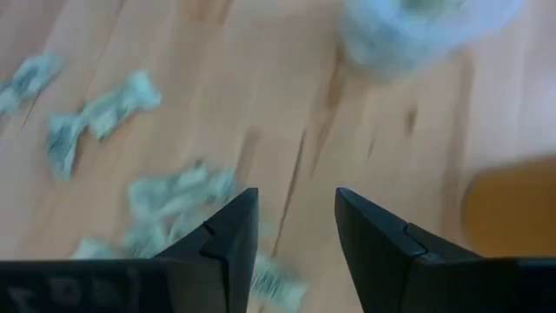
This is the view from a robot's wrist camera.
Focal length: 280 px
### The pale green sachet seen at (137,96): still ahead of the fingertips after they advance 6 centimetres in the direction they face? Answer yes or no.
Yes.

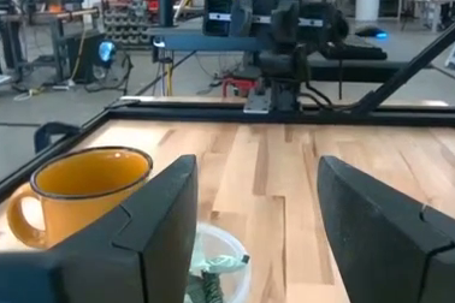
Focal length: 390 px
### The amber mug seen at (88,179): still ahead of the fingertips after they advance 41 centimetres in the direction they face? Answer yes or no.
No.

